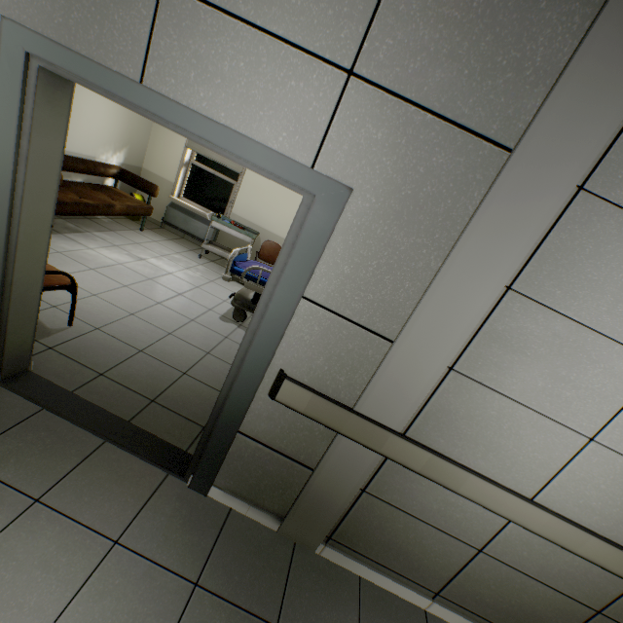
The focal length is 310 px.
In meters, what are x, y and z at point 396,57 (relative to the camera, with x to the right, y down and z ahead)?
(0.36, -1.06, 1.30)

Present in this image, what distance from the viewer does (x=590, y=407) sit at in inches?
62.2

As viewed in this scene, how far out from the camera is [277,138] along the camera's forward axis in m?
1.47

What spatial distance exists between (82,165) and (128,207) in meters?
0.87

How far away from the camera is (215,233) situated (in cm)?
668

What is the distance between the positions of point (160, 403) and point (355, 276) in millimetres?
2122

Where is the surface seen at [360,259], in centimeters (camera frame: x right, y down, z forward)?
(25, -26, 156)

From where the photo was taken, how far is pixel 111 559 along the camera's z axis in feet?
5.43

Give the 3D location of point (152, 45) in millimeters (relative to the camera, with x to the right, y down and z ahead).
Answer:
(-737, -1233, 1442)

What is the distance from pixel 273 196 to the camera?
6.40 m

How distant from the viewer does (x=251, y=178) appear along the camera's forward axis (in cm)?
637

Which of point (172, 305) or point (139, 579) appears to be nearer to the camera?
point (139, 579)

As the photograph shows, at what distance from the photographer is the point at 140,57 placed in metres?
1.47

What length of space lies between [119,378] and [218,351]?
1.16 m

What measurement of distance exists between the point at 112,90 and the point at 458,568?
3360 millimetres

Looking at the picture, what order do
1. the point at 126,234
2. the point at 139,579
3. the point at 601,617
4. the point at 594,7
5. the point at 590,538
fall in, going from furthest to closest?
the point at 126,234
the point at 601,617
the point at 590,538
the point at 139,579
the point at 594,7

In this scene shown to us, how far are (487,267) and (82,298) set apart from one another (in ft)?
13.0

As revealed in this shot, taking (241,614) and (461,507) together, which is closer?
(241,614)

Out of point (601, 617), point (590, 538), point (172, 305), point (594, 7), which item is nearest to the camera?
point (594, 7)

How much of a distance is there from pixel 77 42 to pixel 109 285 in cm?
303

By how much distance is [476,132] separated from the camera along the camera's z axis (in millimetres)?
1333

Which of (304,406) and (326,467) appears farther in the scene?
(326,467)

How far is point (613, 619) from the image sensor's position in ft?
6.33
